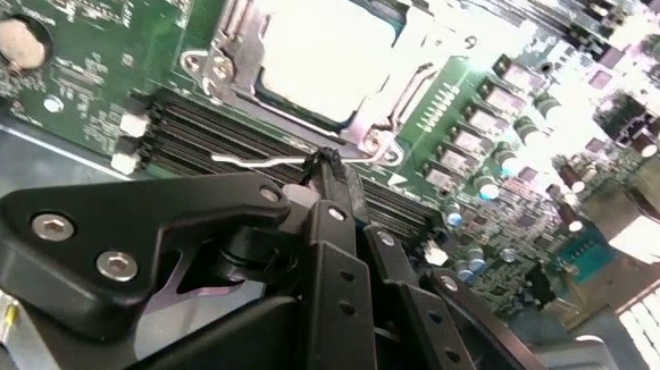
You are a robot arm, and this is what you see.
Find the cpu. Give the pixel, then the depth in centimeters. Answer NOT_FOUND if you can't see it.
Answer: (328, 50), 17 cm
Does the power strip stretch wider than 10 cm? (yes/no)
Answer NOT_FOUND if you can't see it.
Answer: NOT_FOUND
